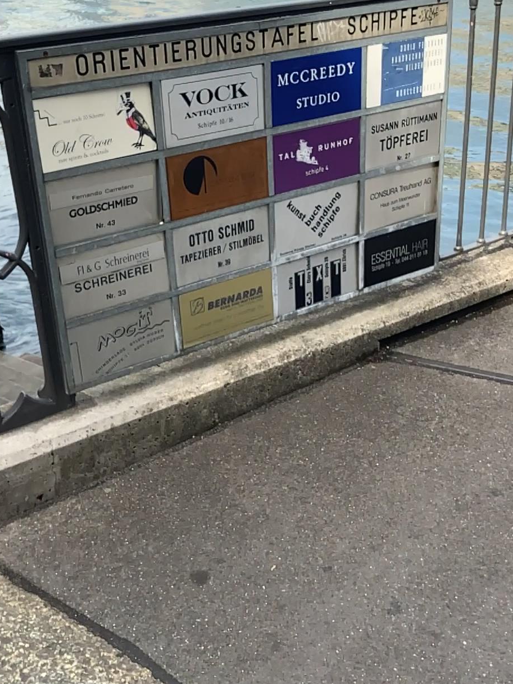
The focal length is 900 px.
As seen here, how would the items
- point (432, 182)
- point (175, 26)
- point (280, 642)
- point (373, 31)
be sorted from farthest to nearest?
point (432, 182), point (373, 31), point (175, 26), point (280, 642)

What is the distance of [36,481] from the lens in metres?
2.45

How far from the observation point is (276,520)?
7.70 ft

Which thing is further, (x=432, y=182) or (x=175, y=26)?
(x=432, y=182)

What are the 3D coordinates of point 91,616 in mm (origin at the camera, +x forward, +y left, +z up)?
(2084, 378, -626)

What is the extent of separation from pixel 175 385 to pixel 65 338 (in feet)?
1.39

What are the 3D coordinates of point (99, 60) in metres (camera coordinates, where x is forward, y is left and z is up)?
(2.19, 0.39, 0.69)

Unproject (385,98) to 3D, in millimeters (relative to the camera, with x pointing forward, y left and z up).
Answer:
(2741, -399, 749)

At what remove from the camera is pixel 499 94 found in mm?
3098

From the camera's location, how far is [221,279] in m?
2.64

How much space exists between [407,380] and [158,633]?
1230 millimetres

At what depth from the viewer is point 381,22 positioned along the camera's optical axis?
264 cm

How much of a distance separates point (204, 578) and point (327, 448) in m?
0.61

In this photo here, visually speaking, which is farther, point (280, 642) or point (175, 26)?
point (175, 26)

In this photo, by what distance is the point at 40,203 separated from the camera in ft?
7.33

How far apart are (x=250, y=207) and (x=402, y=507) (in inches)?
37.2

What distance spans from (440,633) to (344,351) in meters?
1.15

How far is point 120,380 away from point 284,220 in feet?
2.24

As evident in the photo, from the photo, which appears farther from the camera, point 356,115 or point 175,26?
point 356,115

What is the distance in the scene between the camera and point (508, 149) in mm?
3217

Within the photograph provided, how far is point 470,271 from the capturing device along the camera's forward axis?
10.7 ft

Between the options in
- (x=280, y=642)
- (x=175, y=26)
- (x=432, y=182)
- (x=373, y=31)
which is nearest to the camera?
(x=280, y=642)

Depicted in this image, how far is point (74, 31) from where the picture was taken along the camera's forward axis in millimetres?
2162
